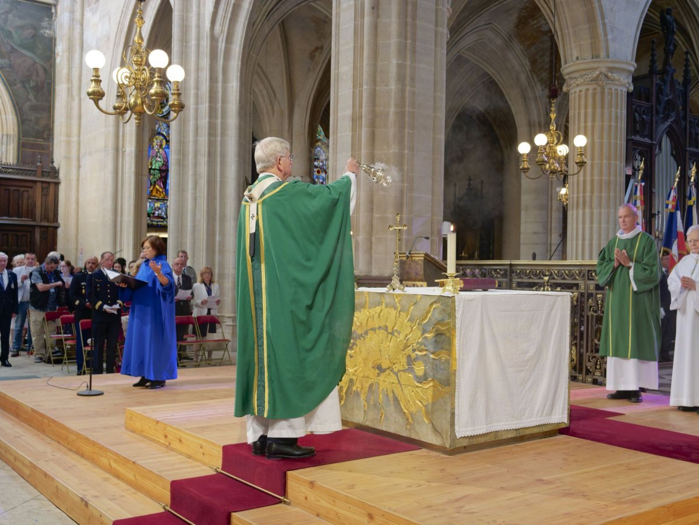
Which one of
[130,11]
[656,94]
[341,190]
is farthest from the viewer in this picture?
[130,11]

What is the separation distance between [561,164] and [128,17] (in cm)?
1052

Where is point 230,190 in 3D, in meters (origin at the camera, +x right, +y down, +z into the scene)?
(-2.19, -1.32, 13.09)

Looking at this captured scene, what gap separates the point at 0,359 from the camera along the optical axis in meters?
10.4

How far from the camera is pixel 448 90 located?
22.6 metres

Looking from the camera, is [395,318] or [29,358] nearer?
[395,318]

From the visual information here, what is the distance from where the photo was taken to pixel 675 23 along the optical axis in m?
17.2

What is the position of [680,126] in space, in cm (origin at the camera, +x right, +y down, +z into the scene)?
(662, -272, 1420)

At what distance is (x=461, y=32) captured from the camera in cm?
1891

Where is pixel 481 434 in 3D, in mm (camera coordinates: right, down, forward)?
(755, 987, 4062)

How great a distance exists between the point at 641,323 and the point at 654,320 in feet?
0.45

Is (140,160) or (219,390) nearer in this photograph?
(219,390)

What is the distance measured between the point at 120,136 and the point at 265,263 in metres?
14.7

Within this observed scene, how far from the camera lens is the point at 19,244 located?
18594mm

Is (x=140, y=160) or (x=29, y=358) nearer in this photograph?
(x=29, y=358)

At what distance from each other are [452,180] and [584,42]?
12.6 metres

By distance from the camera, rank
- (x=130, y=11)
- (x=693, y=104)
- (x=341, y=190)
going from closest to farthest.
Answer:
(x=341, y=190) → (x=130, y=11) → (x=693, y=104)

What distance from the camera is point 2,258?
1023cm

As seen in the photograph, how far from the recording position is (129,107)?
9023 mm

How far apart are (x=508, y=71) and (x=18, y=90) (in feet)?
44.4

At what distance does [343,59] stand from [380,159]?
4.56 ft

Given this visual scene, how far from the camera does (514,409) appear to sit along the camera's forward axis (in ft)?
13.8

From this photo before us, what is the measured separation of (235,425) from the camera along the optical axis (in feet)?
15.4
